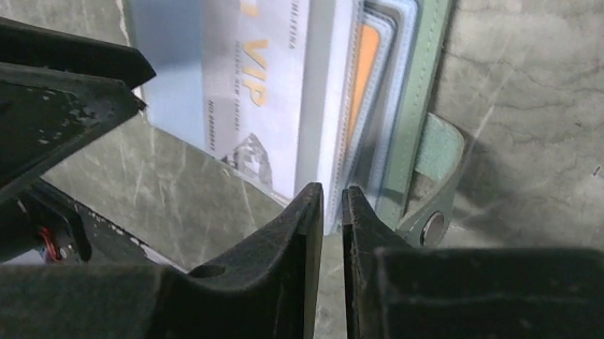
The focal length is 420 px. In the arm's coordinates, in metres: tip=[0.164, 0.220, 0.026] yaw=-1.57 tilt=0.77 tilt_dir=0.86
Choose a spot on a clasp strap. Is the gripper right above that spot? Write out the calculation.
Clasp strap: at (440, 168)
Spot straight below the gripper: (352, 181)
Offset right in the image: about 0.029 m
Offset up in the image: about 0.010 m
Image right, in the arm's axes = (cos(yaw), sin(yaw)) = (cos(-1.57), sin(-1.57)) = (0.001, -1.000)
Image up, in the arm's axes = (-sin(yaw), cos(yaw)) = (1.000, 0.001)
Move = offset right * image right + offset up * image up = 0.029 * (0.001, -1.000) + 0.010 * (1.000, 0.001) = (0.010, -0.029) m
New position = tip + move = (0.164, 0.220) + (0.010, -0.029) = (0.174, 0.191) m
Distance to move = sqrt(0.010^2 + (-0.029)^2) = 0.031 m
Lined up (within 0.02 m)? 0.031 >= 0.02, so no
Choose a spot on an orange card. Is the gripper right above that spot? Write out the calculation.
Orange card: at (361, 83)
Spot straight below the gripper: (352, 181)
Offset right in the image: about 0.003 m
Offset up in the image: about 0.037 m
Image right, in the arm's axes = (cos(yaw), sin(yaw)) = (cos(-1.57), sin(-1.57)) = (0.001, -1.000)
Image up, in the arm's axes = (-sin(yaw), cos(yaw)) = (1.000, 0.001)
Move = offset right * image right + offset up * image up = 0.003 * (0.001, -1.000) + 0.037 * (1.000, 0.001) = (0.037, -0.003) m
New position = tip + move = (0.164, 0.220) + (0.037, -0.003) = (0.201, 0.217) m
Distance to move = sqrt(0.037^2 + (-0.003)^2) = 0.037 m
Lined up (within 0.02 m)? 0.037 >= 0.02, so no
